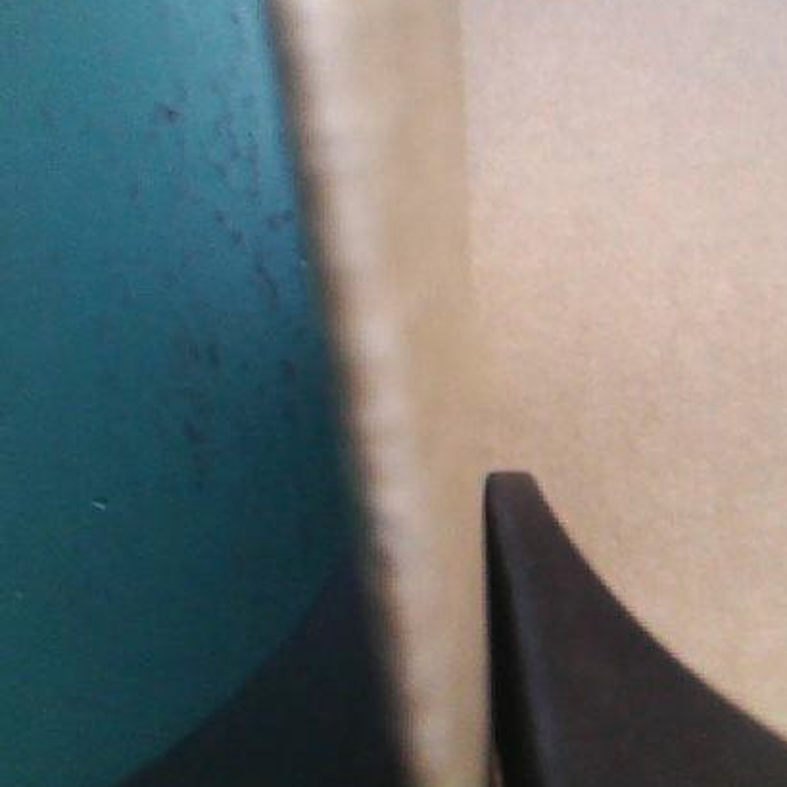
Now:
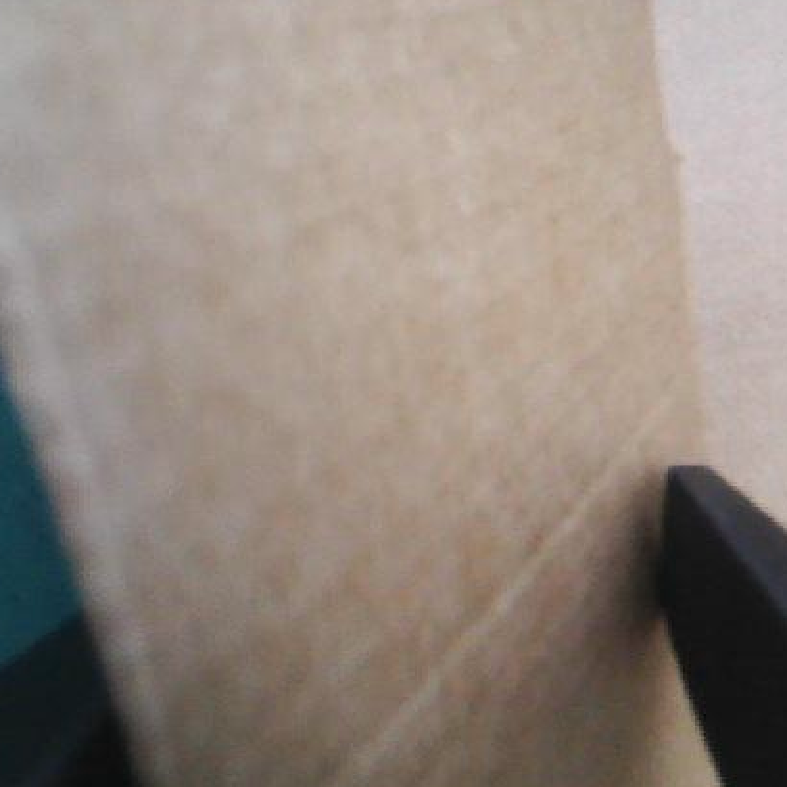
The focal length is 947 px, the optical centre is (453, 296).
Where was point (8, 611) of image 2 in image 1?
[120, 493]
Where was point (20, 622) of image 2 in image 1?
[128, 503]
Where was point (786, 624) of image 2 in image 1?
on the gripper
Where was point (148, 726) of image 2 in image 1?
on the gripper
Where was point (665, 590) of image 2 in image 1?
on the gripper
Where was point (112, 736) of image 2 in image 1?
on the gripper
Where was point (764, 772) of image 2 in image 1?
on the gripper
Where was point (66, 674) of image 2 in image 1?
on the gripper
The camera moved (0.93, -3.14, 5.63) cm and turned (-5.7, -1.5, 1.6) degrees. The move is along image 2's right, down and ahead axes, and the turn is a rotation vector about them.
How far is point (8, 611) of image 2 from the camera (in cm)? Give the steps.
Match in image 1: (120, 493)
Lens distortion: small
Corrected for the turn = (120, 493) rotated by (5.7, 1.5, -1.6) degrees = (157, 404)
Shift in y = 404 - 611 = -207 px
Pixels from centre = 404 - 296 = 108 px
Depth = (focal length * move down - pixels from centre * move ahead) / shift = (947 * (-3.14) - 108 * 5.63) / (-207) = (-2973.58 - 608.04) / (-207) = -3581.62 / (-207) = 17.3 cm
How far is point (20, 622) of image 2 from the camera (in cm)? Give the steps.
Match in image 1: (128, 503)
Lens distortion: small
Corrected for the turn = (128, 503) rotated by (5.7, 1.5, -1.6) degrees = (165, 413)
Shift in y = 413 - 622 = -209 px
Pixels from centre = 413 - 296 = 117 px
Depth = (focal length * move down - pixels from centre * move ahead) / shift = (947 * (-3.14) - 117 * 5.63) / (-209) = (-2973.58 - 658.71) / (-209) = -3632.29 / (-209) = 17.4 cm
